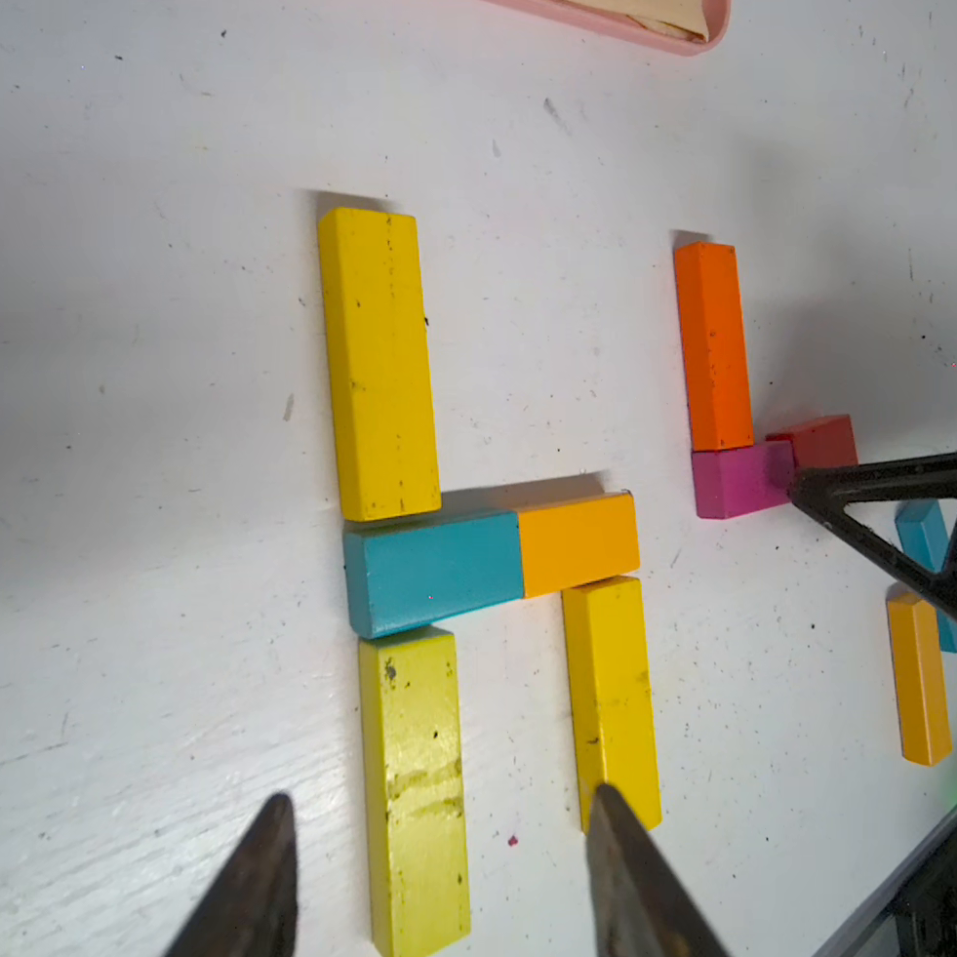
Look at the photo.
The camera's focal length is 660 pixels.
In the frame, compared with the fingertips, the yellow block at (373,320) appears higher.
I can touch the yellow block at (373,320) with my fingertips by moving 2.0 cm left, 2.8 cm up and 13.6 cm forward.
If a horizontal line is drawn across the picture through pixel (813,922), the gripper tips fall above it.
